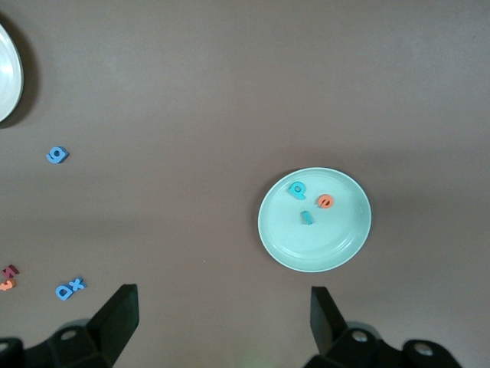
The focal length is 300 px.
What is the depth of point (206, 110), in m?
0.50
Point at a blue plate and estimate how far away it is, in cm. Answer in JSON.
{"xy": [310, 238], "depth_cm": 55.1}
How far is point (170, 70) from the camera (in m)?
0.48
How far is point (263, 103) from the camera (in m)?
0.49
